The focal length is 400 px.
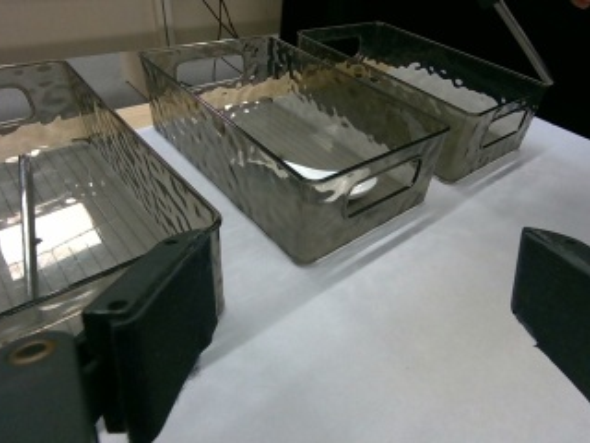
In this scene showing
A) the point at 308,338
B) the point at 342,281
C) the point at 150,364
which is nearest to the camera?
the point at 150,364

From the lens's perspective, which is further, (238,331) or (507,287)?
(507,287)

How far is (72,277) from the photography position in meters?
0.28

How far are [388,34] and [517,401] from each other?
503 mm

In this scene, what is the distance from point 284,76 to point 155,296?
438mm

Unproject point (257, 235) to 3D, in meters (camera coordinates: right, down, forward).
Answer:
(-0.029, 0.011, 0.319)

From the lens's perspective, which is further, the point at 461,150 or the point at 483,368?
the point at 461,150

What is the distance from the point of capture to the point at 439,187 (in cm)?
38.4

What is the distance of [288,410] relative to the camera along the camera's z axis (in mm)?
214

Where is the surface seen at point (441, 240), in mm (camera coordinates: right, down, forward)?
(122, 16, 324)

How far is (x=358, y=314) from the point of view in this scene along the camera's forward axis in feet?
0.86

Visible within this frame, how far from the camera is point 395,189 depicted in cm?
33.9

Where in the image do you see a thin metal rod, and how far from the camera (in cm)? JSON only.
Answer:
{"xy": [24, 222], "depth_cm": 31.2}

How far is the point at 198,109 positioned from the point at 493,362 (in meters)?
0.28

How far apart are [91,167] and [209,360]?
22.7cm

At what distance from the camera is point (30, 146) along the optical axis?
381 mm

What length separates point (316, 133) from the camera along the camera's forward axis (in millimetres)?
447

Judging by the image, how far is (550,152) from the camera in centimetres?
45.5
